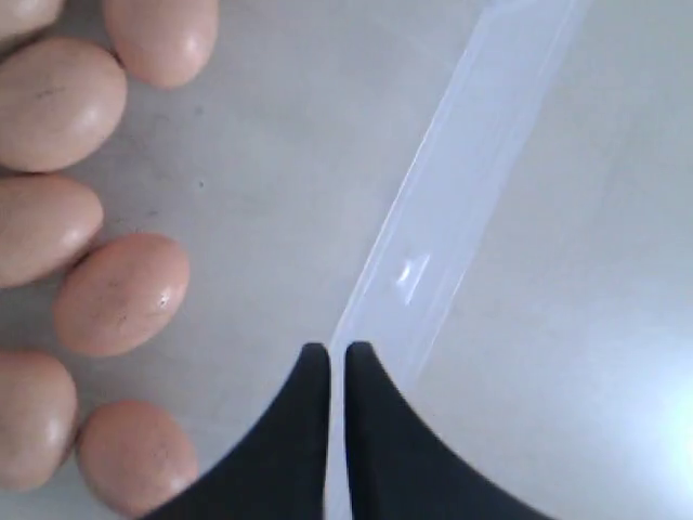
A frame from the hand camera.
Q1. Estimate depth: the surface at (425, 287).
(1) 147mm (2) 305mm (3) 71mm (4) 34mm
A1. 2

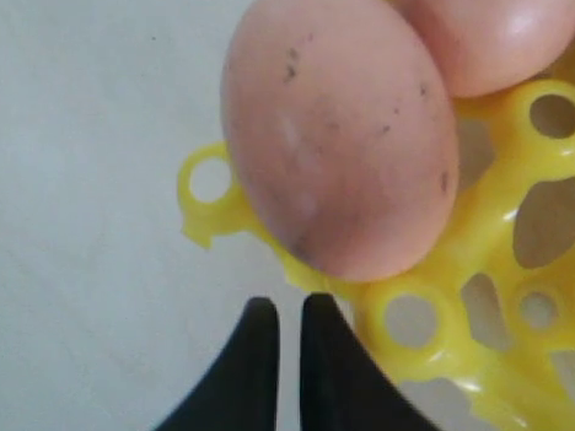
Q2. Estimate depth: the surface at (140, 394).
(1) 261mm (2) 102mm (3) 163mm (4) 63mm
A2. 3

